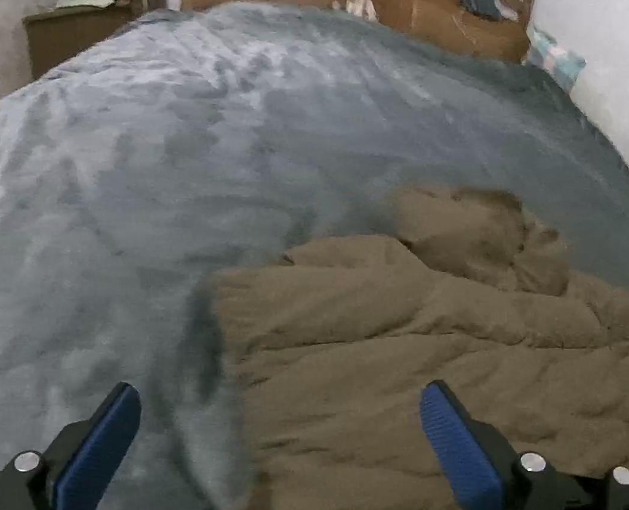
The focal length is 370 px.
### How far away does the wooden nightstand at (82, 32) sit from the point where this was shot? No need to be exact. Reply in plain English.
The range from the camera to the wooden nightstand at (82, 32) is 120 centimetres.

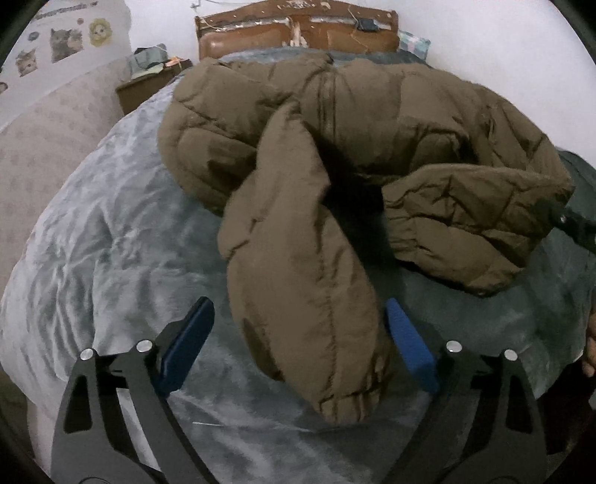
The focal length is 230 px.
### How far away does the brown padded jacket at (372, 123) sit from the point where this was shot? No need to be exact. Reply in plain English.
The range from the camera to the brown padded jacket at (372, 123) is 27 centimetres.

